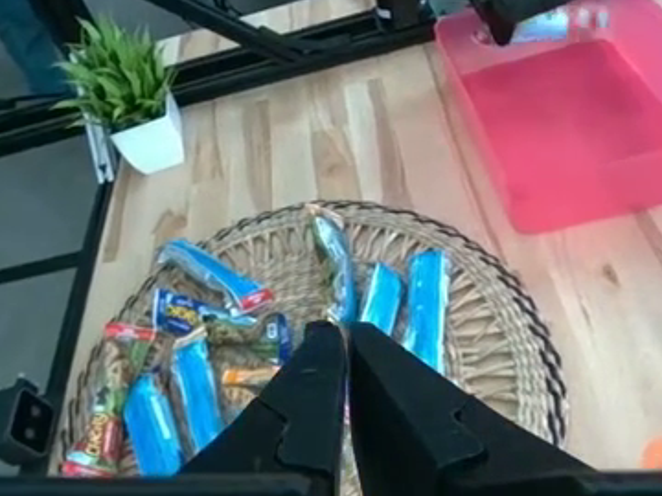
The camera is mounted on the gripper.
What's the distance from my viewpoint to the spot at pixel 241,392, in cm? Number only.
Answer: 41.6
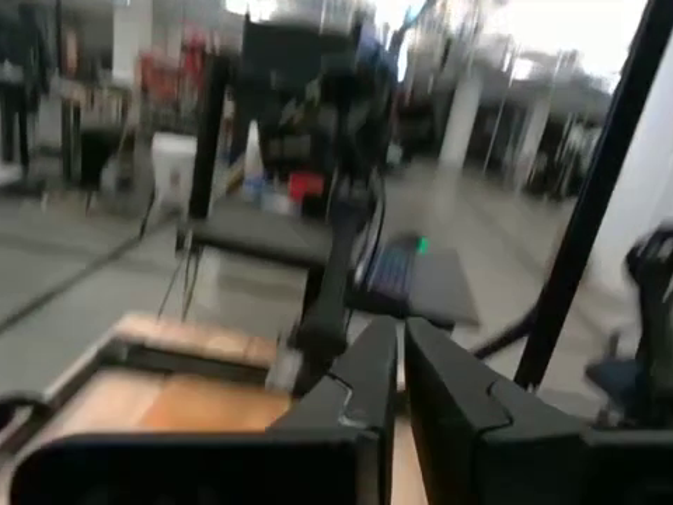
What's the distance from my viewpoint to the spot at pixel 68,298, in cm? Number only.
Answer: 258.6
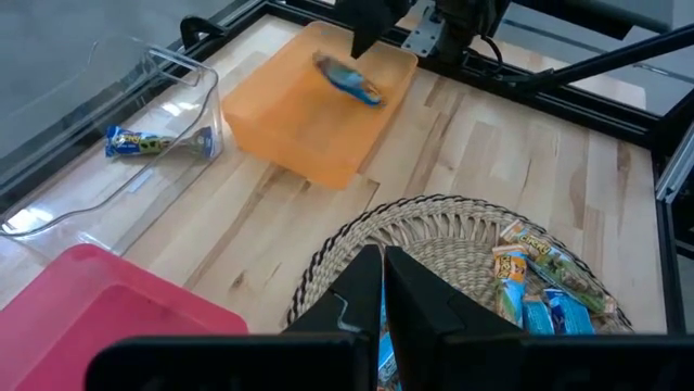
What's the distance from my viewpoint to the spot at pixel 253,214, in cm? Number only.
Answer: 41.9
